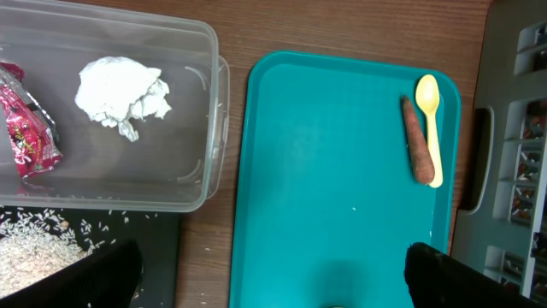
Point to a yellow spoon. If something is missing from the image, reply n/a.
(432,120)
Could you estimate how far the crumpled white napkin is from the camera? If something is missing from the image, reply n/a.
0.311 m
